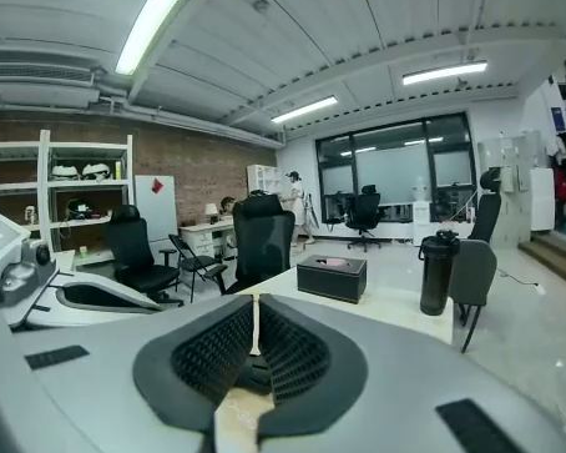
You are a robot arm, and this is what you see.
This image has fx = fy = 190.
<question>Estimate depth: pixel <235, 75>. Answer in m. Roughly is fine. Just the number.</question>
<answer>2.15</answer>
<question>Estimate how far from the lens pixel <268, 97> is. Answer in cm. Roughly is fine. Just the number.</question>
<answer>278</answer>
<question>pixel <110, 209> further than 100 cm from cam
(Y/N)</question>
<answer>Y</answer>
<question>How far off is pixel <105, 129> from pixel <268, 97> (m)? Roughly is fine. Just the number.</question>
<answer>2.73</answer>
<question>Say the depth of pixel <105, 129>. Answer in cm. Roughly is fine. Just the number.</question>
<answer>187</answer>
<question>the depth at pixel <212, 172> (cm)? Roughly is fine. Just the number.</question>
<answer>358</answer>
